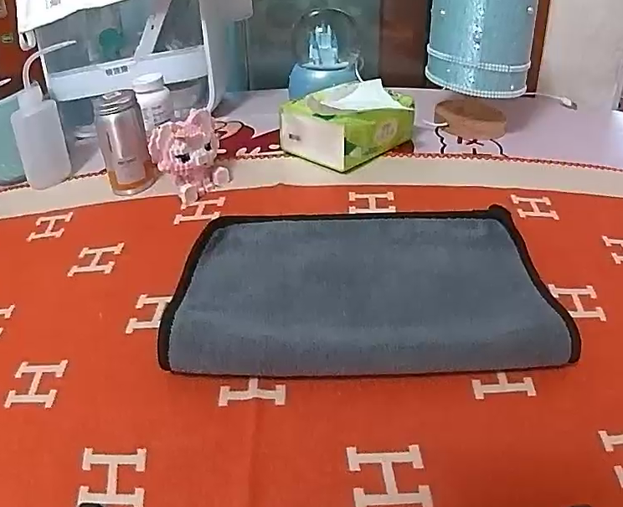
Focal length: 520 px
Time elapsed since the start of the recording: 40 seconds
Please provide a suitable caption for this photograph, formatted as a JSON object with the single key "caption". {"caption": "A folded grey towel on an orange patterned cloth"}
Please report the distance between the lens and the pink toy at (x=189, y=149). 51 cm
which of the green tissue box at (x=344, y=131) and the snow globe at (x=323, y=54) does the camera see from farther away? The snow globe
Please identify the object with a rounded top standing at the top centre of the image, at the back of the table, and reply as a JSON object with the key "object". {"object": "snow globe with a blue base"}
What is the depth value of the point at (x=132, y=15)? 64 cm
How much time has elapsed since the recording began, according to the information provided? The elapsed time is 40 seconds.
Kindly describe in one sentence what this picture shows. A grey towel with black edging lies folded on an orange cloth bearing pale H-shaped motifs, with bottles, a pink toy, a green tissue box and other items arranged behind it.
